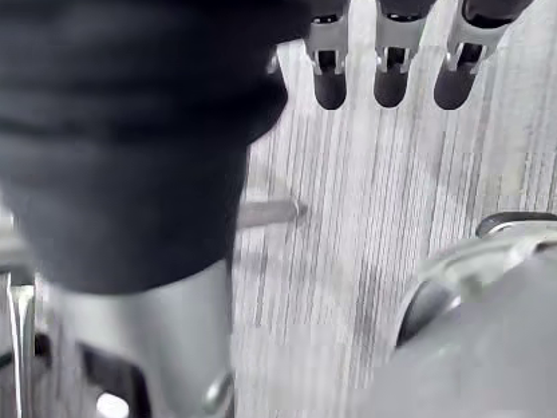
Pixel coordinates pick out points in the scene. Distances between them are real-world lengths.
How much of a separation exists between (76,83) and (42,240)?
30 millimetres

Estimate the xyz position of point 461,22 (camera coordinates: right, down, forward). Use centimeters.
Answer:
(5.5, -5.7, 11.6)

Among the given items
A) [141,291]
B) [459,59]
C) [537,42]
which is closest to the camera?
[141,291]

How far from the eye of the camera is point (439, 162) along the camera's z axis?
0.549 m

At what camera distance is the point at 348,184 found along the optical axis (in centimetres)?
60.8

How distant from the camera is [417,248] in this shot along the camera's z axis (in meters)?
0.572

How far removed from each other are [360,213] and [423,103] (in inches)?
7.23

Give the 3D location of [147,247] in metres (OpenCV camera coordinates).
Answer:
(-0.022, 0.006, 0.072)

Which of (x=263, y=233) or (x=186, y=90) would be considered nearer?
(x=186, y=90)

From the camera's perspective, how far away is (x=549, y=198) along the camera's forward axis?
19.58 inches

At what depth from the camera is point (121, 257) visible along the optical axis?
0.238 ft

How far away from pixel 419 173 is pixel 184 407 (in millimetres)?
529

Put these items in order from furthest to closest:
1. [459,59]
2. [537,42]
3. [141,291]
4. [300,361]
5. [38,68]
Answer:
[300,361]
[537,42]
[459,59]
[141,291]
[38,68]

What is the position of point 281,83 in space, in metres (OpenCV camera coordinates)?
(0.001, -0.022, 0.070)

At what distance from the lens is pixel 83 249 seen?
7.1 centimetres

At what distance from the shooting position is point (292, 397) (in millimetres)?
671

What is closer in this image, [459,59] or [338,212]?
[459,59]

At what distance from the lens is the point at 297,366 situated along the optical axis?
26.12 inches

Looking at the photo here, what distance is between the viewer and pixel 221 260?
0.082m

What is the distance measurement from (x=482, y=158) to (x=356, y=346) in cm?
33.3

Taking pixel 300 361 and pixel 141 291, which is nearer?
pixel 141 291

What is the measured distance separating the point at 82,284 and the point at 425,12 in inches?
4.28

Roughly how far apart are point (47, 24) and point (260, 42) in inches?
1.05
